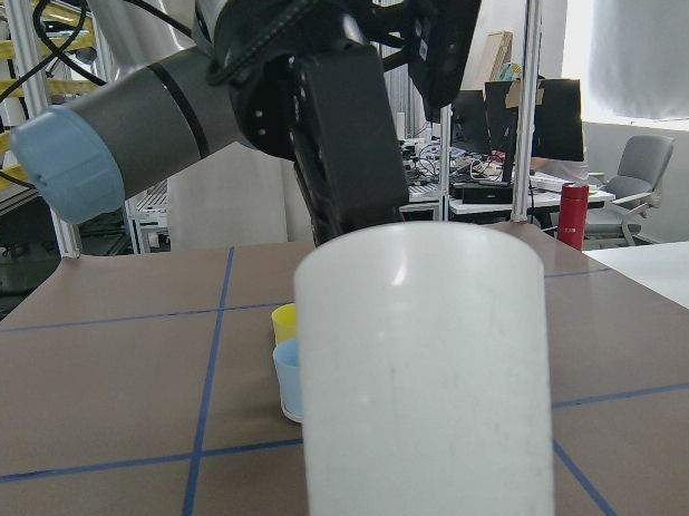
How far does the camera sit from the spot at pixel (391, 211)?
A: 5.3cm
B: 25.5cm
C: 11.7cm
Answer: B
Measure how far the spot at pixel (686, 281) and the spot at pixel (174, 333) are from each other.
A: 61.1cm
B: 31.7cm
C: 16.4cm
D: 118.0cm
Answer: D
Along the viewing direction, how far away is the spot at pixel (686, 281)?
A: 292.3cm
B: 124.2cm
C: 190.6cm
Answer: B
